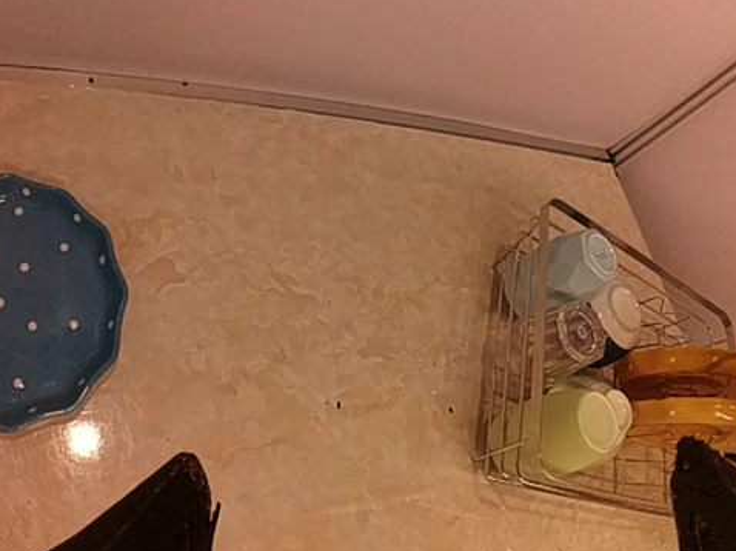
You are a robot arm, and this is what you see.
**Question:** which way to nudge the arm for the plate at pixel (33, 287), left or right
Format: JSON
**Answer:** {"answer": "left"}

**Question:** How far forward of the tool tip is the plate at pixel (33, 287), along the tool axis (inches)? Format: JSON
**Answer:** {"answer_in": 8.4}

